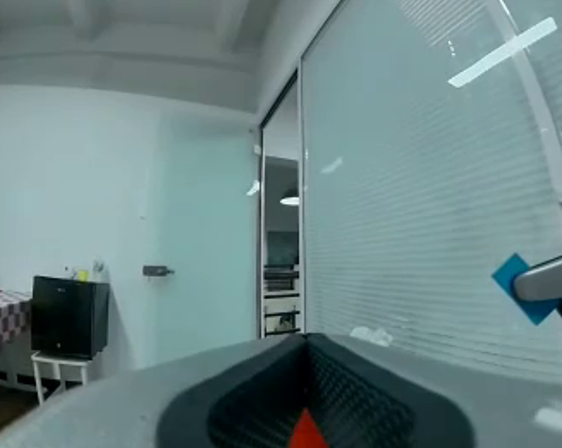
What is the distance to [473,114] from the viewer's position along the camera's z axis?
500mm

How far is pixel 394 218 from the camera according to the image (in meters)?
0.757

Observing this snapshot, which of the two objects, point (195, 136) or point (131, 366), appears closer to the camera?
point (131, 366)

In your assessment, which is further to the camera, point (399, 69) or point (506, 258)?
point (399, 69)

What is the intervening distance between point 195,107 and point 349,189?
6.210 ft

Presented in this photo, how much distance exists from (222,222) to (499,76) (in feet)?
6.639

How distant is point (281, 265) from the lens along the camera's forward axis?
7.287 ft

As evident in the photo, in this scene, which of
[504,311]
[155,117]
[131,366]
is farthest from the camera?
[155,117]

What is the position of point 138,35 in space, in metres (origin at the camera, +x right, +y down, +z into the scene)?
(-1.533, -1.942, 2.169)

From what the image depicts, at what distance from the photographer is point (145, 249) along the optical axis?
75.86 inches

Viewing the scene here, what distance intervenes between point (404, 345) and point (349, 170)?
662 mm

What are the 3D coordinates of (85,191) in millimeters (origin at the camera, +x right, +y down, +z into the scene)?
(-1562, -242, 1817)

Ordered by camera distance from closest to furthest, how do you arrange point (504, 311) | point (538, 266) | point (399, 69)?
point (538, 266)
point (504, 311)
point (399, 69)

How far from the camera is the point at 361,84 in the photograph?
3.046 ft

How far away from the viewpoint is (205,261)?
2.068 metres

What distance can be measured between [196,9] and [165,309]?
114.14 inches

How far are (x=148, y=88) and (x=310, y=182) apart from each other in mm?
1932

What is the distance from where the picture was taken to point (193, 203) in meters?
2.097

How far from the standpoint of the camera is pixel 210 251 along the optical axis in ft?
6.870

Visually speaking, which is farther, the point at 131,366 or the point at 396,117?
the point at 131,366

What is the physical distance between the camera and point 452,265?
1.819 ft

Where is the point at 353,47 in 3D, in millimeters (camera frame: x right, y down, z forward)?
(313, -797, 989)

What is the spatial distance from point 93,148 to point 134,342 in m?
1.584
